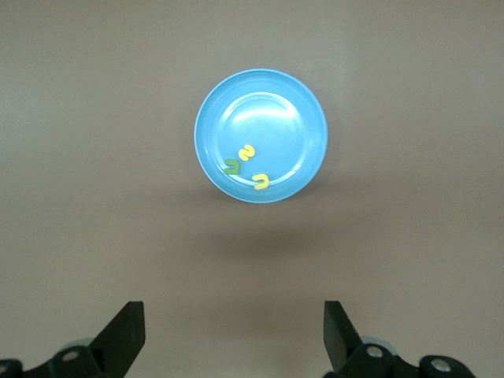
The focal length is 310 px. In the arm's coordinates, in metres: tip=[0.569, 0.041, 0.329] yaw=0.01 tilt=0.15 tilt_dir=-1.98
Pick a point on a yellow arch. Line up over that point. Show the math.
Yellow arch: at (262, 184)
Where the gripper would land: (260, 185)
Gap right in the picture: about 0.003 m
Gap up in the picture: about 0.001 m
Picture right, in the arm's axes = (cos(yaw), sin(yaw)) = (cos(0.01), sin(0.01)) = (1.000, 0.010)
Picture up, in the arm's axes = (-sin(yaw), cos(yaw)) = (-0.010, 1.000)
Move = gap right * picture right + gap up * picture up = 0.003 * (1.000, 0.010) + 0.001 * (-0.010, 1.000) = (0.003, 0.001) m
New position = tip + move = (0.569, 0.041) + (0.003, 0.001) = (0.572, 0.042) m
Length of the move = sqrt(0.003^2 + 0.001^2) = 0.003 m
Lined up before moving (within 0.02 m)? 0.003 < 0.02, so yes
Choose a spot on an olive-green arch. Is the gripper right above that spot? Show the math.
Olive-green arch: at (233, 167)
Where the gripper would land: (260, 185)
Gap right in the picture: about -0.043 m
Gap up in the picture: about 0.028 m
Picture right, in the arm's axes = (cos(yaw), sin(yaw)) = (cos(0.01), sin(0.01)) = (1.000, 0.010)
Picture up, in the arm's axes = (-sin(yaw), cos(yaw)) = (-0.010, 1.000)
Move = gap right * picture right + gap up * picture up = -0.043 * (1.000, 0.010) + 0.028 * (-0.010, 1.000) = (-0.043, 0.028) m
New position = tip + move = (0.569, 0.041) + (-0.043, 0.028) = (0.526, 0.069) m
Length of the move = sqrt((-0.043)^2 + 0.028^2) = 0.051 m
Lined up (within 0.02 m)? 0.051 >= 0.02, so no
